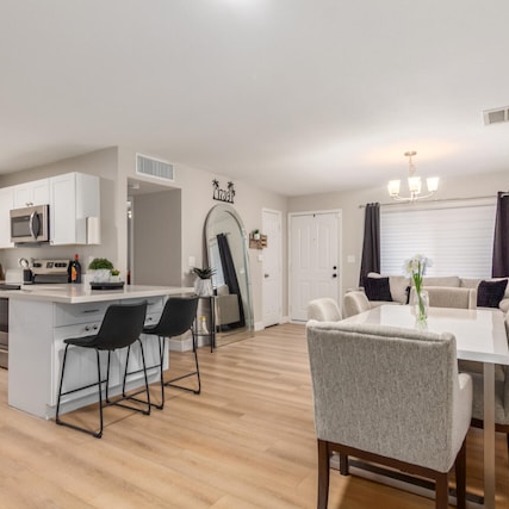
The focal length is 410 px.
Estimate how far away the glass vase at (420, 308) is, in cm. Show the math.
Opposite edges: (422, 289), (423, 322)
Real span ≈ 21.0 cm
Span in pixels = √((423 − 422)² + (322 − 289)²) = 33 px
Distance from the camera = focal length × real span / span in pixels = 410 × 21.0 / 33 = 260.9 cm
